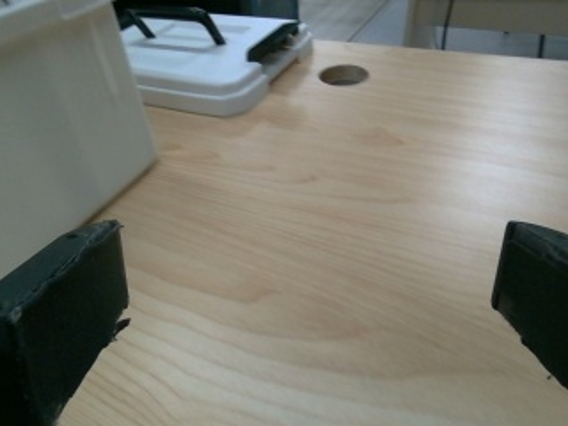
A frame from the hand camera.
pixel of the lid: (206, 61)
